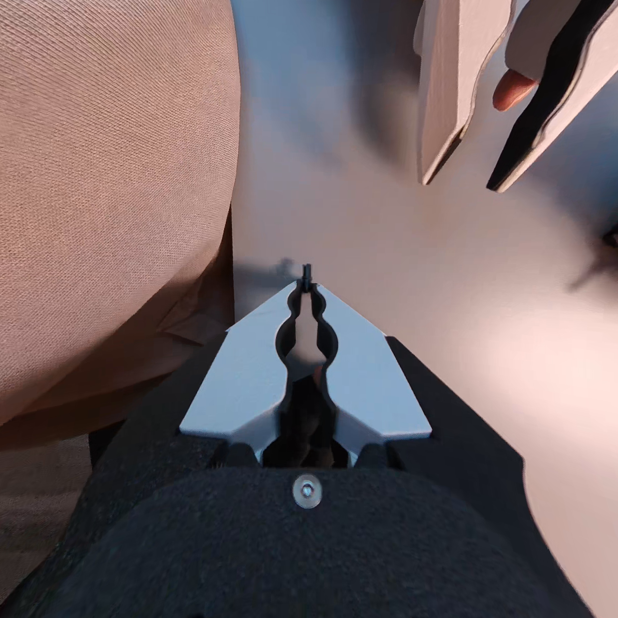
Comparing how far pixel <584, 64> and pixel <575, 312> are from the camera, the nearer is pixel <584, 64>.
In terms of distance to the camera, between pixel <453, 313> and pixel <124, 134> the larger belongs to pixel <453, 313>.
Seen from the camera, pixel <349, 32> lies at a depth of 140 mm.
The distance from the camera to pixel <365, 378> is 78 mm.
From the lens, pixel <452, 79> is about 89 mm away.
